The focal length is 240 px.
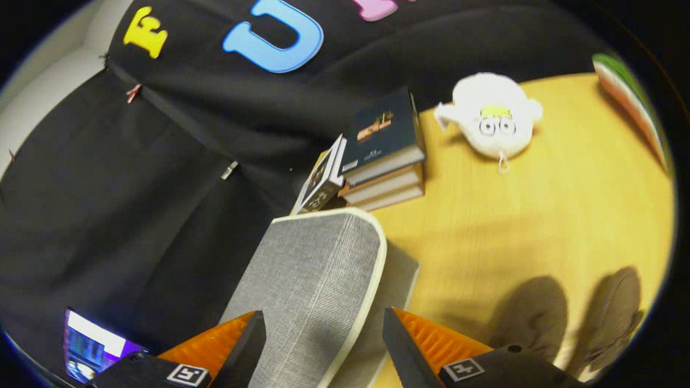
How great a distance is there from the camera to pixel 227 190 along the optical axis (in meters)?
1.00

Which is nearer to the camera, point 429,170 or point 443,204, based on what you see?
point 443,204

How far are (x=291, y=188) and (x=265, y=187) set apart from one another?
12.3 centimetres

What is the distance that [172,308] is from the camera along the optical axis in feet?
2.28

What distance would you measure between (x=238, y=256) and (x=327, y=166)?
0.71 meters

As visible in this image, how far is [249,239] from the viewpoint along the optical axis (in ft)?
3.28

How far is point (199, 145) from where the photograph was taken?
95.8 centimetres

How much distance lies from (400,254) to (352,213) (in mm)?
99

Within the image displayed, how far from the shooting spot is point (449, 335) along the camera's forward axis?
0.09 metres

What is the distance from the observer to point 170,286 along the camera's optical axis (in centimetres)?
72.5

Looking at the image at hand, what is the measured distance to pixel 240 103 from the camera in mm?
796

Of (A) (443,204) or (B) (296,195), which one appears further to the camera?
(B) (296,195)

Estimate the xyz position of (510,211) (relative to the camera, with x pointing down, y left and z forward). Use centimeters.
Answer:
(2.2, -24.2, 29.6)

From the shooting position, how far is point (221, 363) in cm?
6.6

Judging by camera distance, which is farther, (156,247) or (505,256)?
(156,247)

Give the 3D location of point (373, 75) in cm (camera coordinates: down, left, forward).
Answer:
(-40.0, -8.8, 63.5)

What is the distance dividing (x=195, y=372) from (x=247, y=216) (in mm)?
1048

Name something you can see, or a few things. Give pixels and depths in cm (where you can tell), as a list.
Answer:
- grey fabric storage box [399,290]: 28.5 cm
- lit screen [92,344]
- wooden table [548,223]
- white plush toy [495,119]: 31.1 cm
